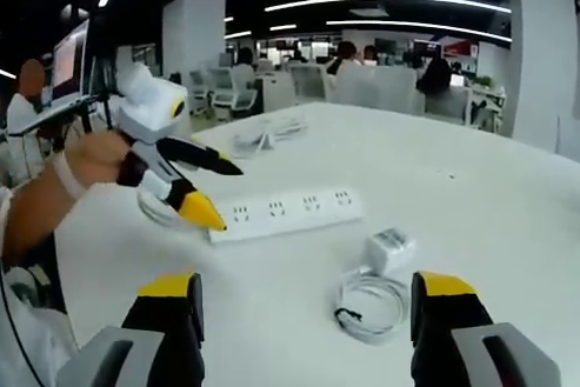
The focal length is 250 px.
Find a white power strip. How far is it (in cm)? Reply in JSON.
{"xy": [251, 218], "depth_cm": 29.3}
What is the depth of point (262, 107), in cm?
317.0
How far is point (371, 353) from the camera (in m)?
0.157
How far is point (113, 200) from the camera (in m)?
0.358
